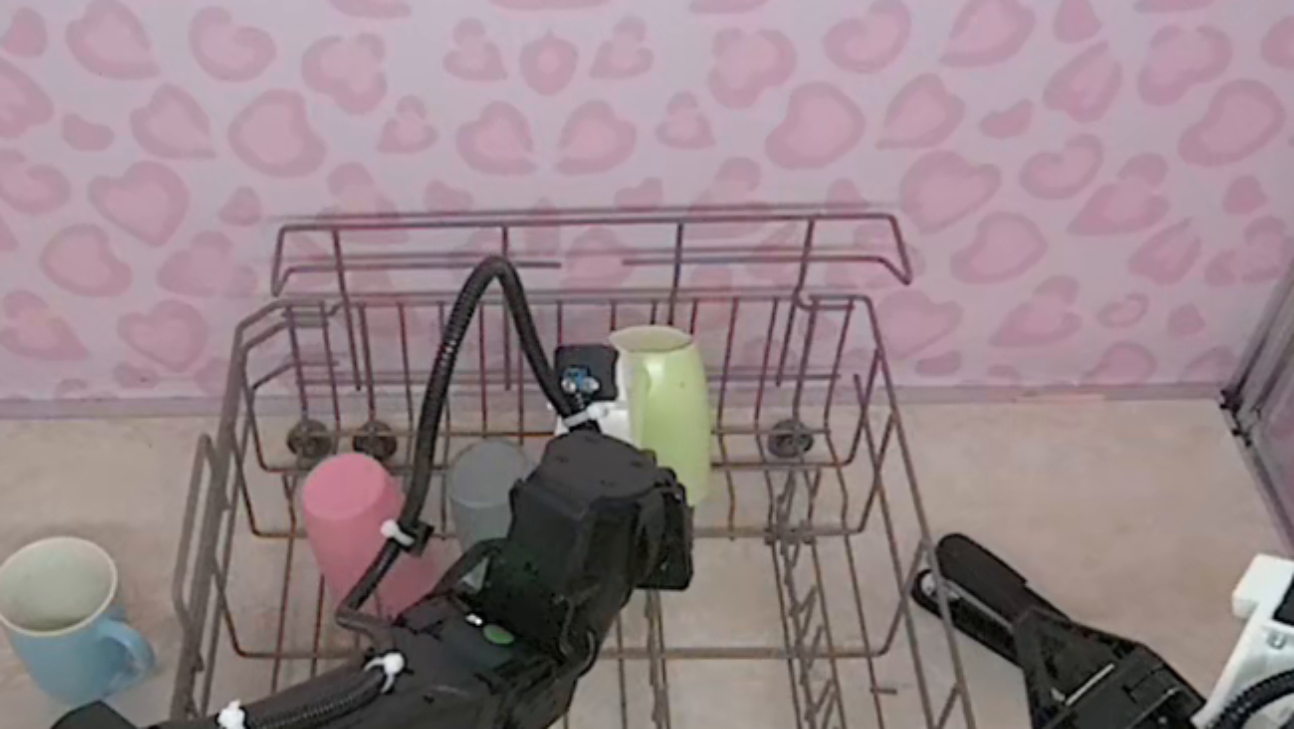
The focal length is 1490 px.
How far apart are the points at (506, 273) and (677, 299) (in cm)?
37.0
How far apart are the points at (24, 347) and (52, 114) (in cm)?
23.1
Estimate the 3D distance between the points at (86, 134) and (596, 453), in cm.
53.1
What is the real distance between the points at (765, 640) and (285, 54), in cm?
53.1
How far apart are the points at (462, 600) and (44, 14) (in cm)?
54.0
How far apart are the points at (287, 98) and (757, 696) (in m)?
0.539
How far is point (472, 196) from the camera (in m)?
1.115
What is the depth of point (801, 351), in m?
1.108
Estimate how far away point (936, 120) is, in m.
1.071
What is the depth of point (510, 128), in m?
1.078
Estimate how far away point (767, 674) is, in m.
1.063
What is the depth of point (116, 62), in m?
1.031
